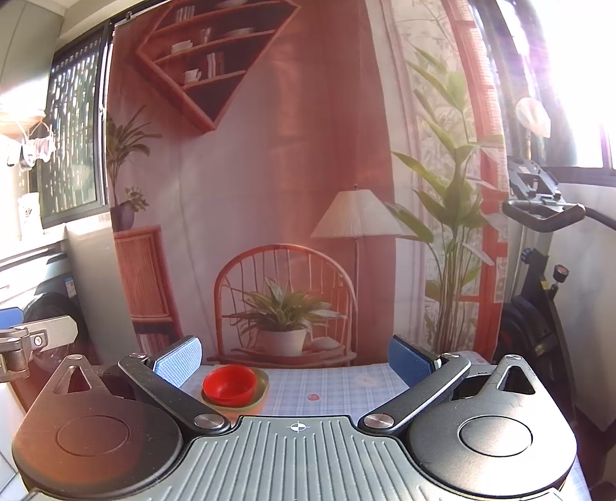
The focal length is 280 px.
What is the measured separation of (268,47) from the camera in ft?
2.089

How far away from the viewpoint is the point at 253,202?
0.755 m

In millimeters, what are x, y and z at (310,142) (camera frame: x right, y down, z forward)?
(45, -332, 702)

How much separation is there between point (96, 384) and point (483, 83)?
1.024 meters

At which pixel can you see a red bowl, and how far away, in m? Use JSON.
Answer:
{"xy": [229, 382], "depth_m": 0.647}

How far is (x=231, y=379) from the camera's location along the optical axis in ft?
2.132

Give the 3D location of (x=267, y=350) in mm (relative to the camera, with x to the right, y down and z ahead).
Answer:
(-80, 249, 870)

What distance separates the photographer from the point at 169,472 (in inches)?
1.60

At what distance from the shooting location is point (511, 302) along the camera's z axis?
826 mm

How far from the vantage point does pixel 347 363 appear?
2.849 feet

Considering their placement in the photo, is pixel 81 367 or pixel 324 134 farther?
pixel 324 134

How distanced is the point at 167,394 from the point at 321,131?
0.747 metres

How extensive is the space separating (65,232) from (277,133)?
1.384 m

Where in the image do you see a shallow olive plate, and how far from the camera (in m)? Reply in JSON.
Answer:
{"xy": [259, 397], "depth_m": 0.583}

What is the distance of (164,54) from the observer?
25.90 inches

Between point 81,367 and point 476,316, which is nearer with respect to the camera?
point 81,367

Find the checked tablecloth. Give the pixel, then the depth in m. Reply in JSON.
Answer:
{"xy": [339, 385], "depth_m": 0.660}

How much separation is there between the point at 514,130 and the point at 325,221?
78.5 cm

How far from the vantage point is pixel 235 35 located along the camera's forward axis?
632 millimetres
